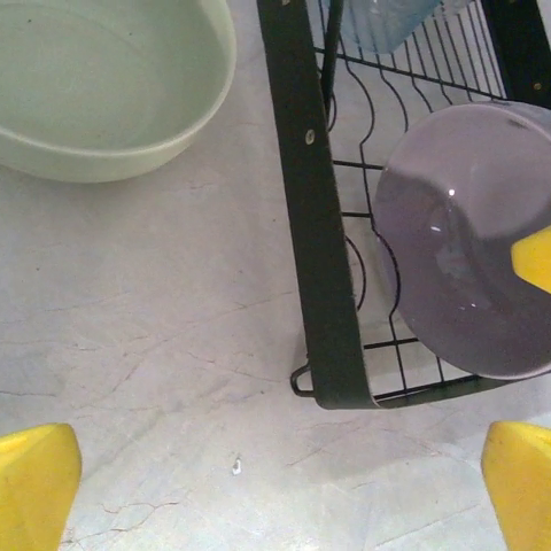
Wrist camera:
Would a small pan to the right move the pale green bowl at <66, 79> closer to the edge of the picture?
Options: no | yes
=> yes
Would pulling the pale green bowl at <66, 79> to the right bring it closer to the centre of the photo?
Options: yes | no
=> yes
